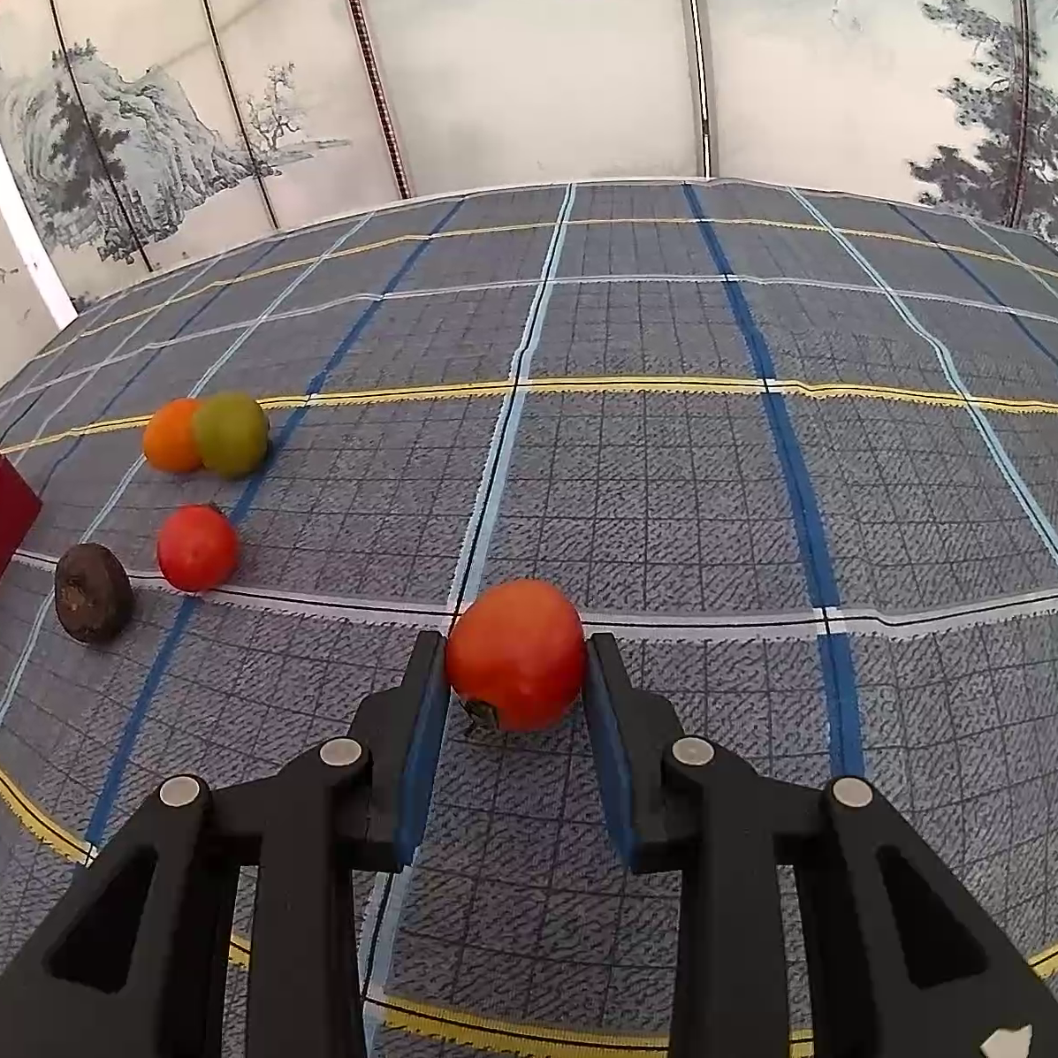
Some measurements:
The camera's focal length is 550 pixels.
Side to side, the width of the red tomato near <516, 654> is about 2.7 centimeters.
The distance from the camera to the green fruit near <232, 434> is 19.8 centimeters.
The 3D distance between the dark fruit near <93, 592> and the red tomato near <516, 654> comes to 16.5 centimeters.
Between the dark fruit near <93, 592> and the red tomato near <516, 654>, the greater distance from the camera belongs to the dark fruit.
